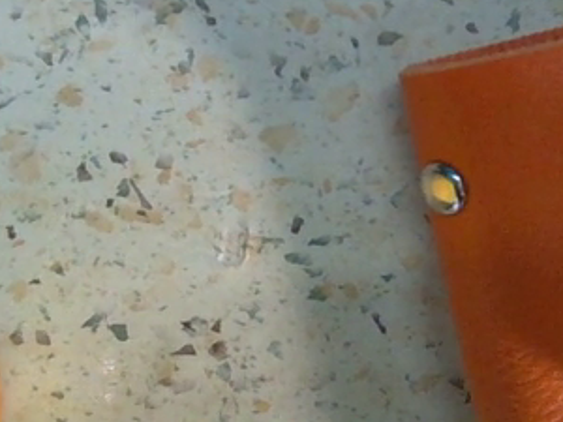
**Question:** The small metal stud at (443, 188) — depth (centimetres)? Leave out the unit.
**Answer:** 8

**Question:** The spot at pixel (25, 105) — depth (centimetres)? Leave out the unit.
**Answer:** 9

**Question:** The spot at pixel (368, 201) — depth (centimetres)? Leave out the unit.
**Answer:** 9

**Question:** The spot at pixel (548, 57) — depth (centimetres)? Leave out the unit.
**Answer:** 8

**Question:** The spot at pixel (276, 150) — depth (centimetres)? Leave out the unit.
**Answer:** 9

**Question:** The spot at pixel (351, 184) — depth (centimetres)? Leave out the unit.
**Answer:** 9

